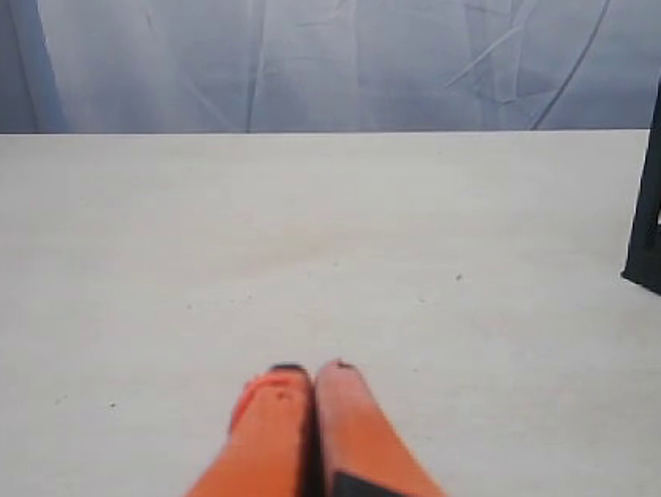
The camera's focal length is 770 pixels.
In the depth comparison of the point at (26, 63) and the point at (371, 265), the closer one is the point at (371, 265).
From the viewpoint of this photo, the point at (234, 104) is 846 mm away.
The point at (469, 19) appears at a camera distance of 796 mm.
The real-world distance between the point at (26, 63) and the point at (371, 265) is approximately 539 mm.
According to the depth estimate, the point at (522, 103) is 837 mm from the camera.
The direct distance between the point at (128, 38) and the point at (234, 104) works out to 131 mm.
